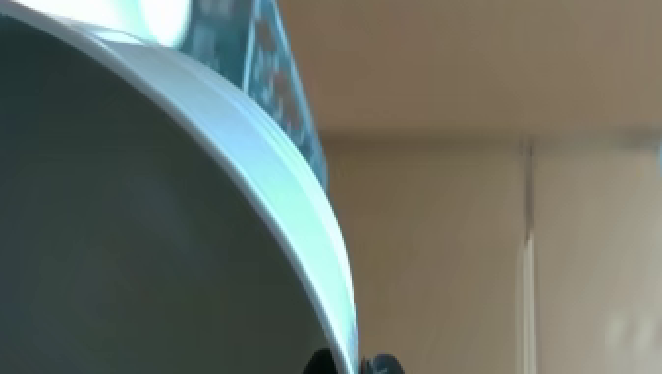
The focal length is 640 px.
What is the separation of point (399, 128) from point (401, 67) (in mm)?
207

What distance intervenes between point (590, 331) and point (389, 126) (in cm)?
48.8

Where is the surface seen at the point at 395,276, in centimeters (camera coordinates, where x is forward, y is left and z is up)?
(114.0, -11.6, -15.7)

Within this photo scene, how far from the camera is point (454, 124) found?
1118 millimetres

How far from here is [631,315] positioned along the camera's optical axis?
105.8 centimetres

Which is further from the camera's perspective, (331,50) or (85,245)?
(331,50)

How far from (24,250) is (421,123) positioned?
102.2cm

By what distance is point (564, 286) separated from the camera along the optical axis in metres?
1.09

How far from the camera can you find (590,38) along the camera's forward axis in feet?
2.78

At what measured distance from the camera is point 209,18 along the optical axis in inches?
21.75

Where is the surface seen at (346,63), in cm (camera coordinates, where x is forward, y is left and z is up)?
(96.2, -2.5, 18.7)

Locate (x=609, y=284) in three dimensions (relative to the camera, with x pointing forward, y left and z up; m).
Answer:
(1.080, -0.478, -0.166)

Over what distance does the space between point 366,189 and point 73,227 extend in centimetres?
106.7

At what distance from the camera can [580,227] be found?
1.12 metres

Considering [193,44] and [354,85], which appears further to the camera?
[354,85]

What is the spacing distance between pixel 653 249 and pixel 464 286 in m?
0.33

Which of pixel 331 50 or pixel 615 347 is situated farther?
pixel 615 347

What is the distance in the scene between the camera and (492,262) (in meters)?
1.13

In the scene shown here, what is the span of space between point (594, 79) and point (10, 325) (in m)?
0.95

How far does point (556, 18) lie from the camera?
0.81 meters

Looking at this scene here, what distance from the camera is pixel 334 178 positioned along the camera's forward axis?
3.945 feet

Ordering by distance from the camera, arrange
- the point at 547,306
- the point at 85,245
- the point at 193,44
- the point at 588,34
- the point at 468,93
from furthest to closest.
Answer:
the point at 547,306 → the point at 468,93 → the point at 588,34 → the point at 193,44 → the point at 85,245

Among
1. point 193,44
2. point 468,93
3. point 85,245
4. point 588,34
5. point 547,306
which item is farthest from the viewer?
point 547,306
